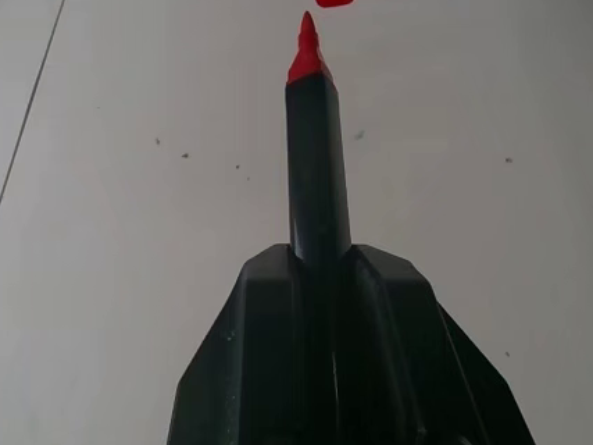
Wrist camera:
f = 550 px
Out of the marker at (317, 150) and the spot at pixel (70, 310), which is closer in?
marker at (317, 150)
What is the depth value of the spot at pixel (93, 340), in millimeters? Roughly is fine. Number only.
202
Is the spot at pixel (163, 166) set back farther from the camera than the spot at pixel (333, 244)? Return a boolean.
true
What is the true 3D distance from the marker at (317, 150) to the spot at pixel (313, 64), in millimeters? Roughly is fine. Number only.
21
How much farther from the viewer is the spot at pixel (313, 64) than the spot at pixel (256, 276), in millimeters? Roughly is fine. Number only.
37
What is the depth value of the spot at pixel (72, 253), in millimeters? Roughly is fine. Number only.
227
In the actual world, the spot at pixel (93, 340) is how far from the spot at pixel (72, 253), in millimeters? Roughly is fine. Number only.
44
